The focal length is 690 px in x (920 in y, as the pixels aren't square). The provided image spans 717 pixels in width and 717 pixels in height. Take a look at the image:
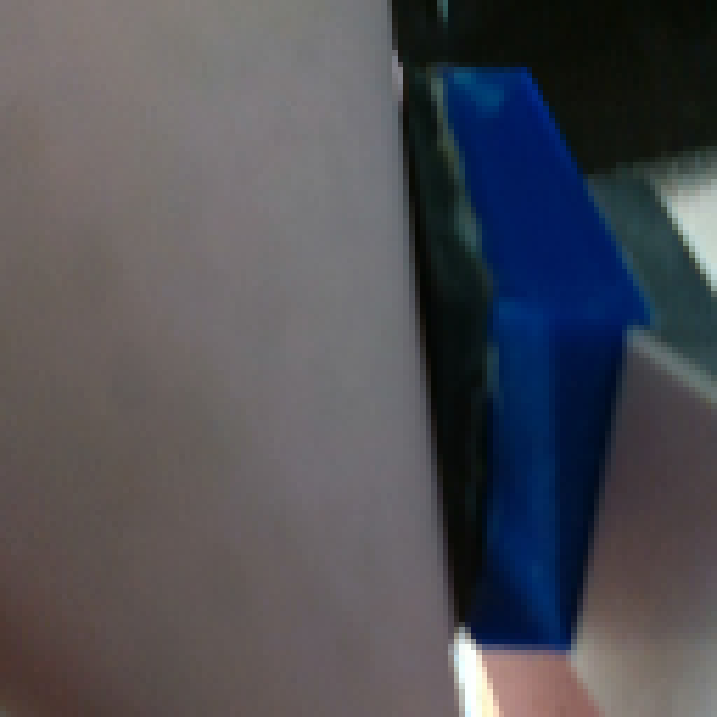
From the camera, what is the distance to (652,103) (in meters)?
0.592

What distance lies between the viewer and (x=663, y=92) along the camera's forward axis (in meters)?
0.589
